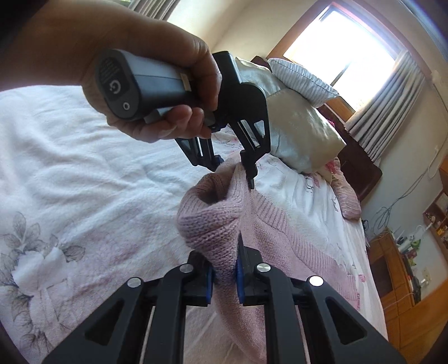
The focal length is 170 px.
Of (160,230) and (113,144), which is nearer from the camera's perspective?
(160,230)

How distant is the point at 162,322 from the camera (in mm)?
43

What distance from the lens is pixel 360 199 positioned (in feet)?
4.562

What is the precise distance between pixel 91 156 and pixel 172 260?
19.3cm

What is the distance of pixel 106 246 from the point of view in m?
0.146

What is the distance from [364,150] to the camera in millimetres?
1235

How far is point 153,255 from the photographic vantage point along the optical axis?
17.0cm

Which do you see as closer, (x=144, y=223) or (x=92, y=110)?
(x=144, y=223)

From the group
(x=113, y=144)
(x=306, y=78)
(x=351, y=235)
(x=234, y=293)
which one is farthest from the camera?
(x=351, y=235)

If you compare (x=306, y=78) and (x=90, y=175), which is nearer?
(x=90, y=175)

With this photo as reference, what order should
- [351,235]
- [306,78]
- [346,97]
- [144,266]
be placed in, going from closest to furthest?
[144,266] < [306,78] < [351,235] < [346,97]

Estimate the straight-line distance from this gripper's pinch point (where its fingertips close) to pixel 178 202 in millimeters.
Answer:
135

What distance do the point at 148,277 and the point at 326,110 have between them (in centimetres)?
177.9

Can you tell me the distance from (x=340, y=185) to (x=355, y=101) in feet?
3.733

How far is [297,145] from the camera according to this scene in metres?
0.671

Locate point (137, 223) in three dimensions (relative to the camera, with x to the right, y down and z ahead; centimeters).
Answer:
(-10.4, 3.9, 18.5)

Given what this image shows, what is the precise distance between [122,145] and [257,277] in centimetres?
28.6

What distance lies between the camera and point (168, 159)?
11.62 inches

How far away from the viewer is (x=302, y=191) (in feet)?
1.878

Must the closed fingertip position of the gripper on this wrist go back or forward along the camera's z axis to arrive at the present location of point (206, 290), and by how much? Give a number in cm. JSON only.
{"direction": "back", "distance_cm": 6.2}

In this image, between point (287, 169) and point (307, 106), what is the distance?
1.264ft

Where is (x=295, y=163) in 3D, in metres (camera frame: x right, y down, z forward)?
(0.307, -0.118, 0.688)

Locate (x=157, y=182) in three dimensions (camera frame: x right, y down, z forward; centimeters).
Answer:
(-10.1, -1.2, 24.7)

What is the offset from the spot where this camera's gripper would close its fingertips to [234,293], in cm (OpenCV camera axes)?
(0.6, 2.5, -3.9)

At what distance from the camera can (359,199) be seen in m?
1.394

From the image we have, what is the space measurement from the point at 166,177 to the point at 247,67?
2.690ft

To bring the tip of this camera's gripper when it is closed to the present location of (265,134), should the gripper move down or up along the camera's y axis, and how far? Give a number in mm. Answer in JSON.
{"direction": "up", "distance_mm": 91}
